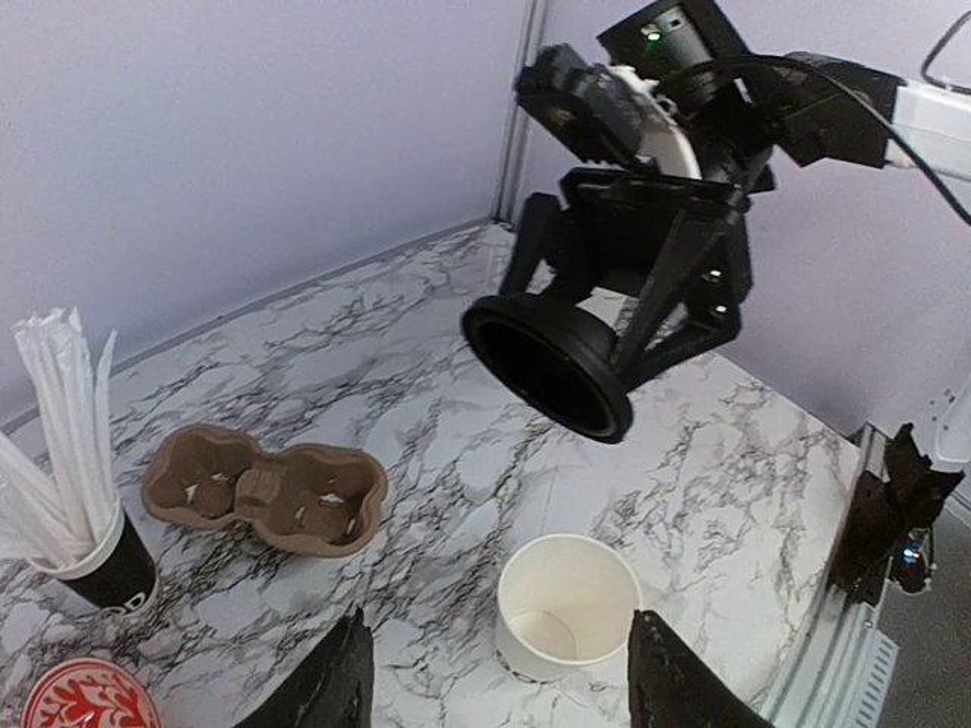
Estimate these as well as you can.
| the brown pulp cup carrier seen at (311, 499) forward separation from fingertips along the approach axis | 0.277 m |
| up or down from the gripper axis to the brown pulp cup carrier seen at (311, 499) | down |
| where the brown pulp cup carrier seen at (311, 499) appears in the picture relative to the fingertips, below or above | above |
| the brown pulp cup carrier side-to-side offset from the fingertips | 0.164 m to the left |
